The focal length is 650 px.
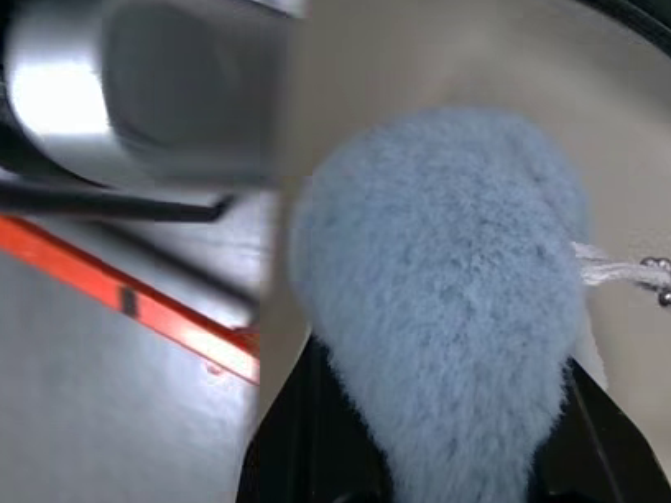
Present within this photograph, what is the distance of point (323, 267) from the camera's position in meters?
0.074

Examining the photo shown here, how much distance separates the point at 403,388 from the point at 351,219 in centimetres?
2.0

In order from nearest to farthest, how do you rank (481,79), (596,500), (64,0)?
(596,500), (481,79), (64,0)

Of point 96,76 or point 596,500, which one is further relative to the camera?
point 96,76

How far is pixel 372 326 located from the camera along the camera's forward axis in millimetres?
67

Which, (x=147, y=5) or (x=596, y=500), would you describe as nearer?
(x=596, y=500)

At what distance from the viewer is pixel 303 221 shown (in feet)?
0.260

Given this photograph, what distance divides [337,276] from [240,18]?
0.244 metres

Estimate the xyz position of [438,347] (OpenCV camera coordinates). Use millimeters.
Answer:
(10, 9, 65)

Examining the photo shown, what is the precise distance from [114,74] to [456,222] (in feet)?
0.713

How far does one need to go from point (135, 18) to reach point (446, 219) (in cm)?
22.1

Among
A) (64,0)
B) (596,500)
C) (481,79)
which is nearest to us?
(596,500)

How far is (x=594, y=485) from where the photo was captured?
0.061 metres

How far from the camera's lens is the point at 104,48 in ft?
0.812

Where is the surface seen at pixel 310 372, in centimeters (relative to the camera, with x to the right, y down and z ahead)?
(-0.3, 1.3, 7.2)

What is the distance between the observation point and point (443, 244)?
6.8 cm

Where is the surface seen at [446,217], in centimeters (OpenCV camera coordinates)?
(1.2, -0.4, 7.0)

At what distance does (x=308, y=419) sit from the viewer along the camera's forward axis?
0.067m

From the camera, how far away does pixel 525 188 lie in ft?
0.251

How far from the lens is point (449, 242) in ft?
0.223

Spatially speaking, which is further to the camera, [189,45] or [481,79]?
[189,45]

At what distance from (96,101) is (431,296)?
8.72 inches
